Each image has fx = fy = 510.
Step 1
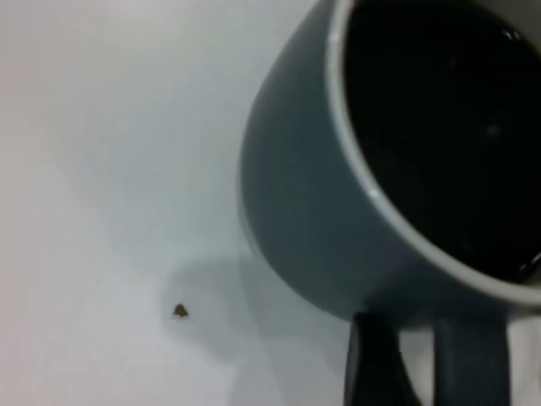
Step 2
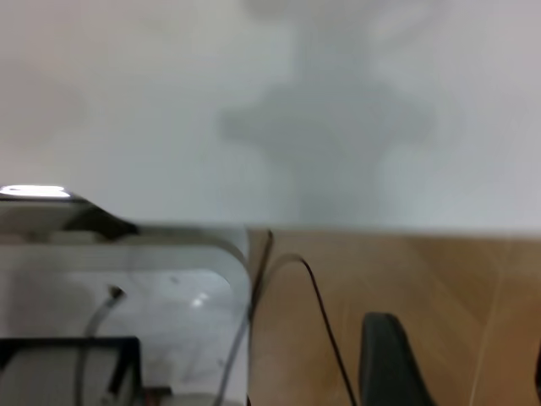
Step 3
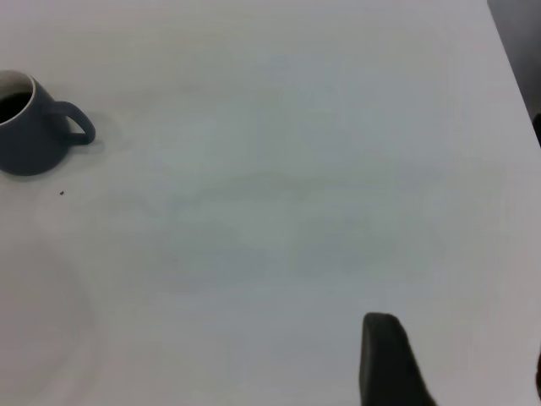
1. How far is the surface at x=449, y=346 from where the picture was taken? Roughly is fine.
46 cm
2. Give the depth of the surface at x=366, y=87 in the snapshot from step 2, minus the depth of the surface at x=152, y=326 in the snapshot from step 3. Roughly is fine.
-10 cm
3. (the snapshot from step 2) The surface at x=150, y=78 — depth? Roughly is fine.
38 cm
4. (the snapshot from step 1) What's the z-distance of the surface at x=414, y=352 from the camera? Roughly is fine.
18 cm
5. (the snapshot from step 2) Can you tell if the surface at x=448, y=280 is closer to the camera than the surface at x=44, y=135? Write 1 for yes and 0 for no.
0
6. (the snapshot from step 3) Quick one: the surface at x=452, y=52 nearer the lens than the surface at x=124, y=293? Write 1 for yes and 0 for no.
0
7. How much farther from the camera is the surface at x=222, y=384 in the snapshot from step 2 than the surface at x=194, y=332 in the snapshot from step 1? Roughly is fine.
31 cm
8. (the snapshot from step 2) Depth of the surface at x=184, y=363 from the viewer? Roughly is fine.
47 cm
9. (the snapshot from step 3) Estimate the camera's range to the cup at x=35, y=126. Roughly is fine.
52 cm
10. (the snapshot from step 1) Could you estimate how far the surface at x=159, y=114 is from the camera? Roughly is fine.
18 cm
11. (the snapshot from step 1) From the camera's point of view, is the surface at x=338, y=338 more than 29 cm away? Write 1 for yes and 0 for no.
0
